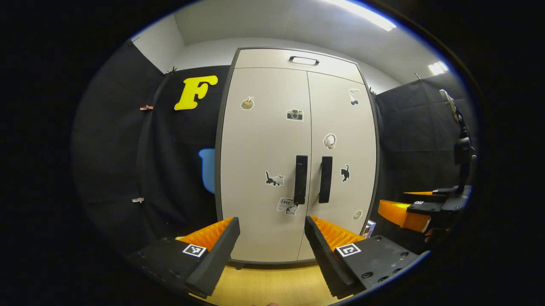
Estimate the camera's range to the small box located at (368, 228). Round it.
About 42 cm.
depth from camera for the bar handle located at (304, 60)
Round it.
About 39 cm.
Depth of the pale double-door shoe cabinet located at (272, 140) from the viewer? Round it.
About 37 cm.
Depth to the spot at pixel (295, 66), please. Round it.
About 39 cm.
quick check: the spot at pixel (202, 216) or the spot at pixel (229, 82) closer to cam?
The spot at pixel (229, 82).
